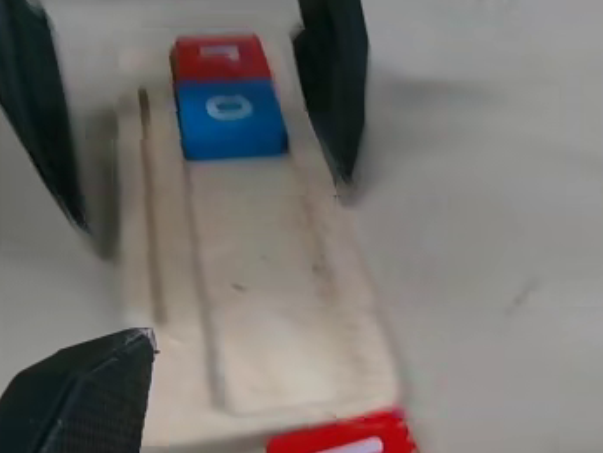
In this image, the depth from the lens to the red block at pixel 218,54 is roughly 23.8 centimetres.
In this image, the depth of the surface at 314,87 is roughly 20.4 centimetres.
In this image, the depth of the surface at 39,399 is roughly 7.1 centimetres.
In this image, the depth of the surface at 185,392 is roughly 15.1 centimetres.
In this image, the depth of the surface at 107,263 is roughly 18.1 centimetres.
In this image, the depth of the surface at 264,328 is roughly 16.5 centimetres.
